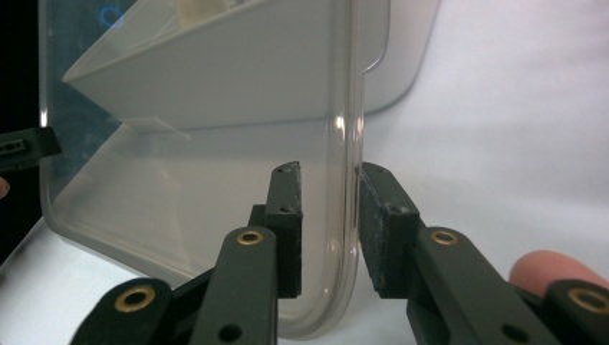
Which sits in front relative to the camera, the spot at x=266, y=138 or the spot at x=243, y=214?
The spot at x=243, y=214.
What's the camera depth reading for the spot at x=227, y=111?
8.2 in.
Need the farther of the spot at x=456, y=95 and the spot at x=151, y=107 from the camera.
The spot at x=151, y=107.
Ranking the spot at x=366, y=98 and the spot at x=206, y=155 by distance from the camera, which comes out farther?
The spot at x=206, y=155.
